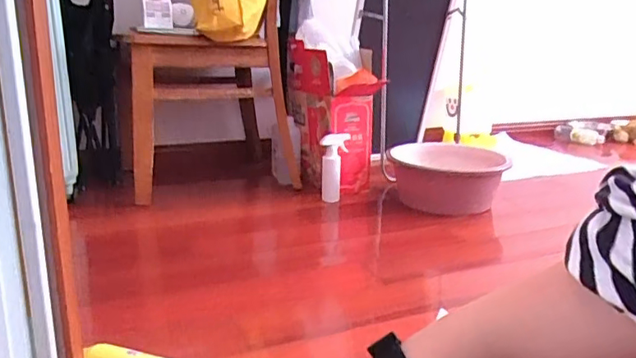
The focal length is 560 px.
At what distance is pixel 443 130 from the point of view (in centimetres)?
236.2

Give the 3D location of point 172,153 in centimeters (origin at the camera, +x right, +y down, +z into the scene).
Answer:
(-54.1, -9.6, 206.0)

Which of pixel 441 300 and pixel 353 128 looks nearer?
pixel 441 300

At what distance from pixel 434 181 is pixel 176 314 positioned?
796mm

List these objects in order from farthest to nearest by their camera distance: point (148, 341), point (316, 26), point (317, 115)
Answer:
1. point (316, 26)
2. point (317, 115)
3. point (148, 341)

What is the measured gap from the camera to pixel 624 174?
269mm

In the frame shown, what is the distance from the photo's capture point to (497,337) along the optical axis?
0.325m

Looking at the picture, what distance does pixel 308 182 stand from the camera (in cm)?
171.1

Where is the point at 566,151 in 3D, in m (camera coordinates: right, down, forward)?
(1.112, -0.123, 2.486)

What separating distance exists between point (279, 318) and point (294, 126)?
34.70 inches

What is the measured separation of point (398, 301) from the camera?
984mm

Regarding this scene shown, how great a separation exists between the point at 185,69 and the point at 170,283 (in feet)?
2.389

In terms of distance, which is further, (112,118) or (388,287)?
(112,118)

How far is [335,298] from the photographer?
3.336ft

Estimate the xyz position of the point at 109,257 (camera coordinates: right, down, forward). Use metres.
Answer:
(-0.484, 0.182, 1.291)

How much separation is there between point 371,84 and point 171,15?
0.599m

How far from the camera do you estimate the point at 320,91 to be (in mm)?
1638

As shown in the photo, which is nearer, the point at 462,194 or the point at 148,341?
the point at 148,341

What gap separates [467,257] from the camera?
1210 mm

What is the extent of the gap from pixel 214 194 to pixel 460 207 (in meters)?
0.707

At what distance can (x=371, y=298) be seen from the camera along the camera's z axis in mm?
1011

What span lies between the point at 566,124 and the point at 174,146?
6.034 feet

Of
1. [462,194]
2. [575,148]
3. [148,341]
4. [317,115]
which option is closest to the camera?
[148,341]
